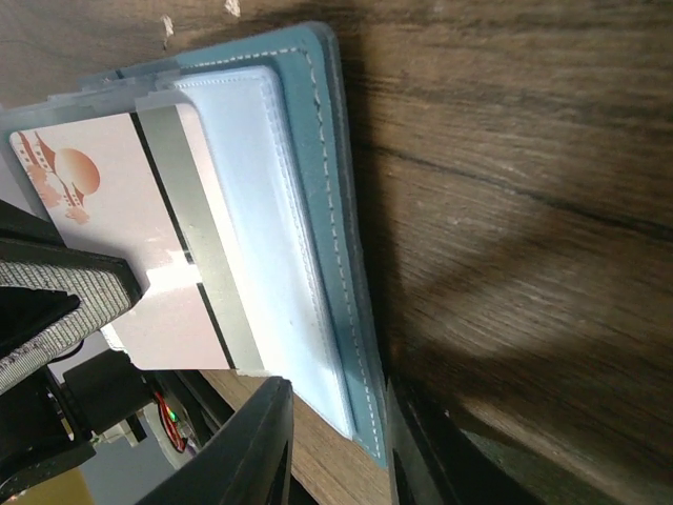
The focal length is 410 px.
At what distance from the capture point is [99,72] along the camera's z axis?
15.9cm

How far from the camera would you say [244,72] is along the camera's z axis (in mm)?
75

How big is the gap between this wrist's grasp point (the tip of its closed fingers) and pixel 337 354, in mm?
11

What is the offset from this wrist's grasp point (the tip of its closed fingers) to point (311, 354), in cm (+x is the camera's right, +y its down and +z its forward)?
(-0.7, -0.8, 1.0)

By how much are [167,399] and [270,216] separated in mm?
321

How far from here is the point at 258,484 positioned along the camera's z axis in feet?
0.22

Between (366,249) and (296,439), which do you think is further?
(296,439)

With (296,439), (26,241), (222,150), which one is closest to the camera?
(222,150)

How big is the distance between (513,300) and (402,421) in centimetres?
3.3

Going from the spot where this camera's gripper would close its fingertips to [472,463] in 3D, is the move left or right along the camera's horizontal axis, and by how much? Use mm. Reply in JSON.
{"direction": "right", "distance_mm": 18}

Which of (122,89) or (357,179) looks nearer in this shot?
(357,179)

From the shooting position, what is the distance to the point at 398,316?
0.09 meters

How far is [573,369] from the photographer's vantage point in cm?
6.1

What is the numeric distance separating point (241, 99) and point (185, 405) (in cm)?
28.8

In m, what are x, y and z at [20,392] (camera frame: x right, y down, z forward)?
(-0.240, 0.107, 0.310)

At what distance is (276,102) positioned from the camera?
0.07m

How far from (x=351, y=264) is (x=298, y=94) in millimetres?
32

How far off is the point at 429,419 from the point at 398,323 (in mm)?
22

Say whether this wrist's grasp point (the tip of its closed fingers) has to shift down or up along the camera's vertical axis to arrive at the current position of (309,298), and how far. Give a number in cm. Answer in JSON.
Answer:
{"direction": "up", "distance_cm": 2.4}

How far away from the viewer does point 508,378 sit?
7.1 centimetres

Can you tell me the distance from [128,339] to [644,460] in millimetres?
142

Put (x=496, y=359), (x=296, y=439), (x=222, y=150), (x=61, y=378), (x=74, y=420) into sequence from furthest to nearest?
(x=61, y=378) → (x=74, y=420) → (x=296, y=439) → (x=222, y=150) → (x=496, y=359)

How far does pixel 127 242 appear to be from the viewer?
0.390 feet

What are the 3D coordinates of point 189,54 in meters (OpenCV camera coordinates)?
(-0.031, -0.042, 0.087)

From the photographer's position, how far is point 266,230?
9.4 cm

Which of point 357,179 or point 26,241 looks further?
point 26,241

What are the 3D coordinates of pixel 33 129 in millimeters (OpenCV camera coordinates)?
(-78, -32, 106)
